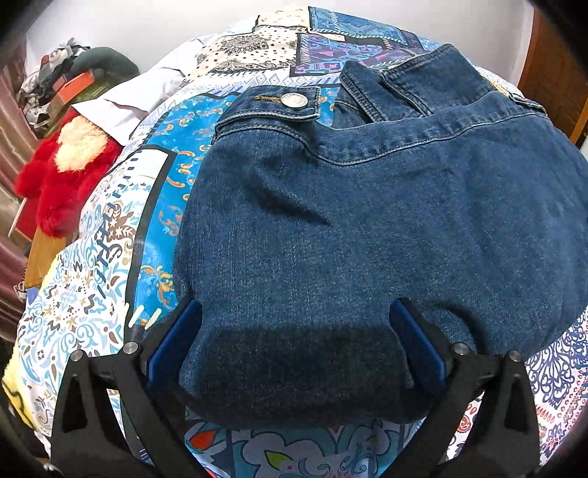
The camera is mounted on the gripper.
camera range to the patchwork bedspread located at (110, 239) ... 11.2 cm
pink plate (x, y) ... not visible
